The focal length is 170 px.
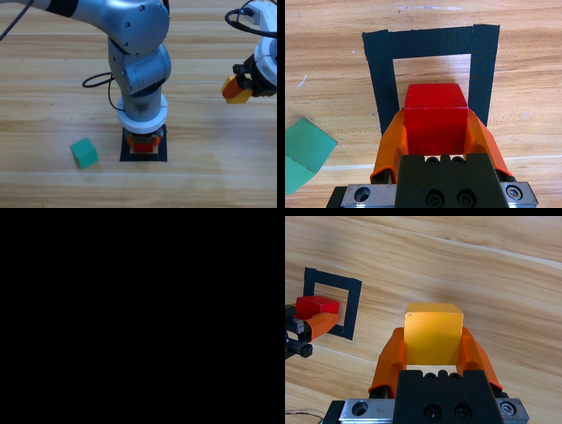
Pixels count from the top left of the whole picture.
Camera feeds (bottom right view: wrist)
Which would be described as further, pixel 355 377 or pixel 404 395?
pixel 355 377

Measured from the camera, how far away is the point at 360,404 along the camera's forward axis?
7.8 centimetres

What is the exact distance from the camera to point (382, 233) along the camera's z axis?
25.4 cm

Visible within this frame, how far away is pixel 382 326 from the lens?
280 mm

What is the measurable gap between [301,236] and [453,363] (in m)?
0.314

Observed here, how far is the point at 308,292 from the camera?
28.7 centimetres

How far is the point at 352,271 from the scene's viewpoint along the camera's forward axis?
0.886ft

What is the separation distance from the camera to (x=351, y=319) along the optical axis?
28.5 centimetres

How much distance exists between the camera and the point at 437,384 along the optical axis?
7.5 centimetres

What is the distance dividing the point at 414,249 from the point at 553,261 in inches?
7.63

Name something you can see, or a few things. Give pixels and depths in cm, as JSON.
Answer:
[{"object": "yellow cube", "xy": [433, 331], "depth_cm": 12.2}]

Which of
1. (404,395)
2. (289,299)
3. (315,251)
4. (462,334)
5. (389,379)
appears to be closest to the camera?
(404,395)

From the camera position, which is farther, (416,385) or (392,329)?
(392,329)

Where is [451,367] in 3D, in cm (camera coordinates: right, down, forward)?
(4.4, 7.1, 27.1)

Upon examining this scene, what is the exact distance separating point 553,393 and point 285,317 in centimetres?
38.6

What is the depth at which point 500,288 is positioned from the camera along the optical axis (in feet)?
0.805

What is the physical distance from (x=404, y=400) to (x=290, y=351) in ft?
0.662

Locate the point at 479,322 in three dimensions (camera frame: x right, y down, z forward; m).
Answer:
(0.085, -0.001, 0.258)
